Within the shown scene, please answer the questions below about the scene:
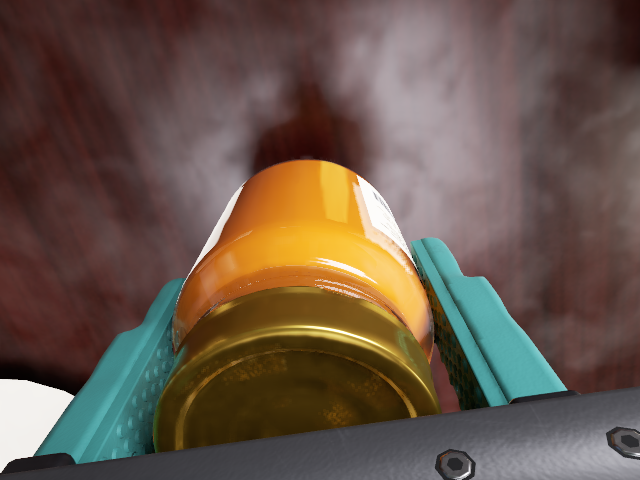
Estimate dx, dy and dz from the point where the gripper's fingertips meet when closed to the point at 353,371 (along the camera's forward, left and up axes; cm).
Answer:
(-6.8, -1.1, -1.0)

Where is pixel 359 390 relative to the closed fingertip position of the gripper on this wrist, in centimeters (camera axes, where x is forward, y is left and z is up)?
(-6.6, -1.2, -1.4)

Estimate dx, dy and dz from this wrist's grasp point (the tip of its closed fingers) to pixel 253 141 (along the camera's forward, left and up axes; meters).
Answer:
(0.062, 0.027, 0.062)

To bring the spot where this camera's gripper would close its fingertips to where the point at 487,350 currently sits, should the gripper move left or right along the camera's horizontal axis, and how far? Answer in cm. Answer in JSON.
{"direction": "right", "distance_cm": 3.9}

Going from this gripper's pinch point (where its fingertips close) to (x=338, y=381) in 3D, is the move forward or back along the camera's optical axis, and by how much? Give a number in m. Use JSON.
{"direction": "back", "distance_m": 0.067}

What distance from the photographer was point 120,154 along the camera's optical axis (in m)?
0.216

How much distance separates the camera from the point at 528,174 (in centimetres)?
22.1

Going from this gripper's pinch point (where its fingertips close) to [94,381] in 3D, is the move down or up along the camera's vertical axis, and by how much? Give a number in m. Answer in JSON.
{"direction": "down", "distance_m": 0.018}

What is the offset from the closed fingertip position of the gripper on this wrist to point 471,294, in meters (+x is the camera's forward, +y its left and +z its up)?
(-0.043, -0.042, 0.002)

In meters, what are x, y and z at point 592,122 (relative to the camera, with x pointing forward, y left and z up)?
(0.211, -0.129, 0.056)

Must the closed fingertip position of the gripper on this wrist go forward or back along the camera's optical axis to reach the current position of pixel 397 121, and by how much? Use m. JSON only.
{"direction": "forward", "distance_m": 0.059}

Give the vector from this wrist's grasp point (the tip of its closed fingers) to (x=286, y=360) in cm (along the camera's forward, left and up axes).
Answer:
(-6.9, 0.1, -0.7)

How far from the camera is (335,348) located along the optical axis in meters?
0.080

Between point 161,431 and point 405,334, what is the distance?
0.052 metres

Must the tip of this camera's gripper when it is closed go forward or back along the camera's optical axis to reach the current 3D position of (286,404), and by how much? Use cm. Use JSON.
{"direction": "back", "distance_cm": 6.5}

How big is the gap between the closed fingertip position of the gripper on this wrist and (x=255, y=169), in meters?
0.088

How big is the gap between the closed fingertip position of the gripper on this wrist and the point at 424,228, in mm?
102

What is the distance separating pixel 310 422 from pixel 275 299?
0.025 meters

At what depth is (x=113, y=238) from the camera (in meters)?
0.233

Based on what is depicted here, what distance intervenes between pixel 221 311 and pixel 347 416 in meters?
0.033
